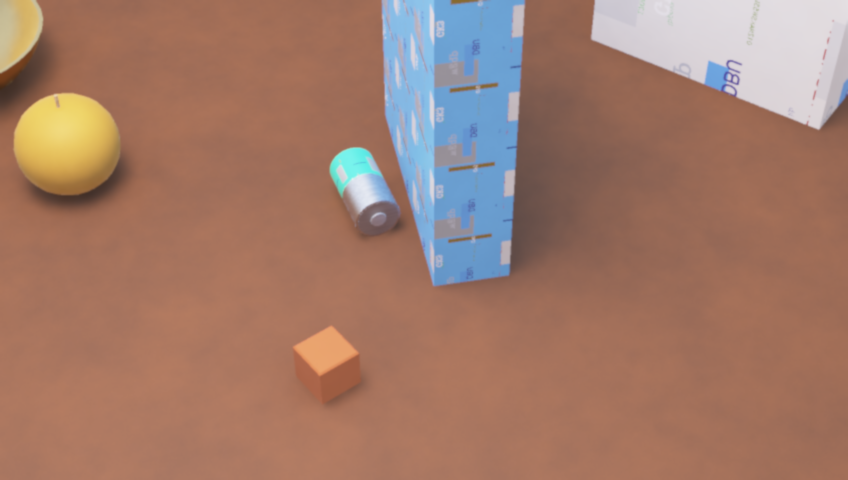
1. Tell me the distance between the battery at (364, 192) and the block at (327, 364). In cm, please. Number only.
15.7
2. width of the battery at (364, 192), in cm? Number only.
3.1
3. What's the z-distance of the block at (327, 364) from the camera, in cm? Number only.
81.5
